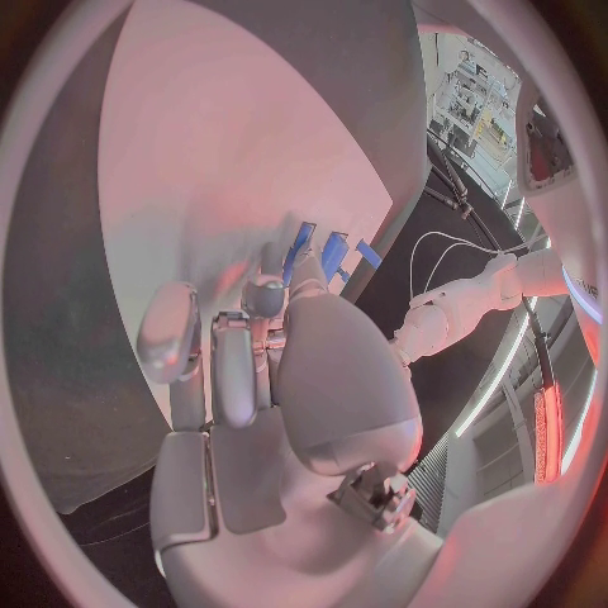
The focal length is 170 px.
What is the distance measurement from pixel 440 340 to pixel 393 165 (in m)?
0.30

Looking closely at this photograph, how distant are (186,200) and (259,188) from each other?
0.135 ft

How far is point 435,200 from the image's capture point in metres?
0.53

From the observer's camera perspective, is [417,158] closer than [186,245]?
No

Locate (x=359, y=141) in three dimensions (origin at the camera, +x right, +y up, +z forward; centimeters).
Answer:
(5.5, 11.7, 12.2)

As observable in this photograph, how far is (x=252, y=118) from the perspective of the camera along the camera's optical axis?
61mm

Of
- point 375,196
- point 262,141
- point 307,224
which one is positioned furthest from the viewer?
point 375,196

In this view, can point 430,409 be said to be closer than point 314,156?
No

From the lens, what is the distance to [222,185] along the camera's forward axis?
0.237 feet

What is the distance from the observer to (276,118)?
0.223 feet

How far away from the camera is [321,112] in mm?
81

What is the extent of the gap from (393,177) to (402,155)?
3.5cm

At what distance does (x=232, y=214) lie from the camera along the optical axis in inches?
3.42

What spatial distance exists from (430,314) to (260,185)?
15.13 inches

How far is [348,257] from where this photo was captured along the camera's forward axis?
0.877ft

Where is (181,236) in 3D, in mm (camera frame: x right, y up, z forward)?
(-58, 27, 71)

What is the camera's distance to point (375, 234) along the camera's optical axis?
0.34m

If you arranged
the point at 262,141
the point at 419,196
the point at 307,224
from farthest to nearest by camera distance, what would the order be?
the point at 419,196
the point at 307,224
the point at 262,141

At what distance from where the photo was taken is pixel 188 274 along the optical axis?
0.09 meters

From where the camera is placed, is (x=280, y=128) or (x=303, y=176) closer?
(x=280, y=128)

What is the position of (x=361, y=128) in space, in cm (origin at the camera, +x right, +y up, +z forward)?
(5.6, 12.3, 11.4)

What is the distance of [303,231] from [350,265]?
0.20 metres

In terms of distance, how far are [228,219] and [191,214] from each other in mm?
22
